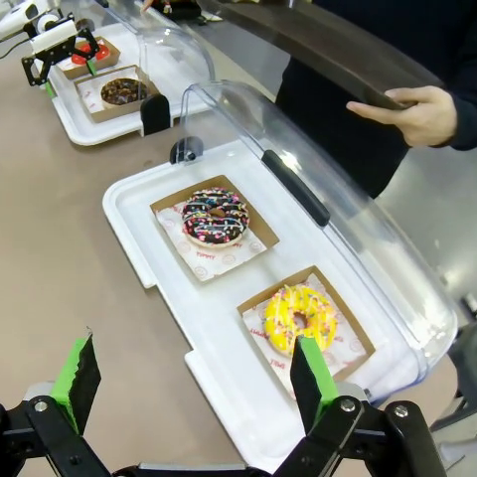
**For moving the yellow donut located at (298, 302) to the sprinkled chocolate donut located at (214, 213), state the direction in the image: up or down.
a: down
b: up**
b

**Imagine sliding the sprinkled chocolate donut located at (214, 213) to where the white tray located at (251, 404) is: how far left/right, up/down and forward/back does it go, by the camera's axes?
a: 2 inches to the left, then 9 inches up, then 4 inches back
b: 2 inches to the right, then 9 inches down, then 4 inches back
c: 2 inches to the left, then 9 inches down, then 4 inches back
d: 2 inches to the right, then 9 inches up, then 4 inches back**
b

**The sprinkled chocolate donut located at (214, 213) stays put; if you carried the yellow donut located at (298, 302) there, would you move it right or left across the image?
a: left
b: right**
a

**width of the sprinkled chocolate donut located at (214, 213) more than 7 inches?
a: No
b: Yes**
a

